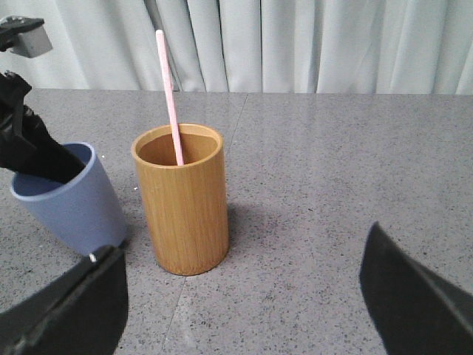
In the end effector frame, what up/down move lines me up with the thin pale pink chopstick @ [160, 35]? Answer in a sentence.
It's 0.068 m up.
Operator check: the thin pale pink chopstick @ [160, 35] left or right of TCP? Tell me briefly.
My answer: left.
Sideways distance, fingertips to the bamboo cylinder @ [185, 196]? Tell me briefly.
0.046 m to the left.
How far to go forward till I'm level with the thin pale pink chopstick @ [160, 35]? Tell me briefly.
Around 0.243 m forward.
The bamboo cylinder @ [185, 196]: how far in front of the fingers, along the direction the hand points? Tell me briefly.
Roughly 0.184 m.
